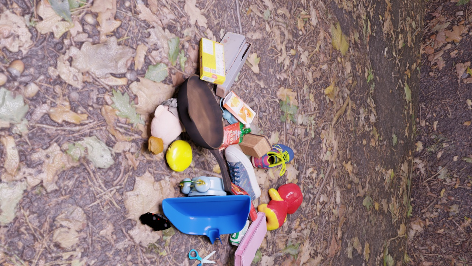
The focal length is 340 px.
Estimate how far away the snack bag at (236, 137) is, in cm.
114.6
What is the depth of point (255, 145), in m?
1.161
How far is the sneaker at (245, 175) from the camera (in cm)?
115.2
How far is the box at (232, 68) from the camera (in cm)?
113.7
